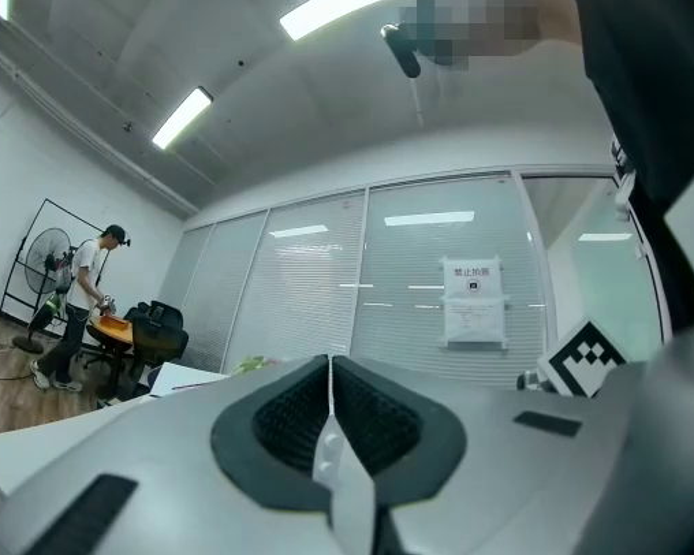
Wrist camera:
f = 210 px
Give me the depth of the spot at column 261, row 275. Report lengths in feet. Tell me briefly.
I'd estimate 6.2 feet.

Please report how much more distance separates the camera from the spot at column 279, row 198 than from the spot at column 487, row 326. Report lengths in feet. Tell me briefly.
Looks like 3.7 feet.

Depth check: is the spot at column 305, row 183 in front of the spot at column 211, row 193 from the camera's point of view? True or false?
true

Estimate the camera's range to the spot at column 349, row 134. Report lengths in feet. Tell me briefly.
I'd say 6.8 feet.

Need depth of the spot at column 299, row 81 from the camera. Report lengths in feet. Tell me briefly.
5.7 feet, roughly.

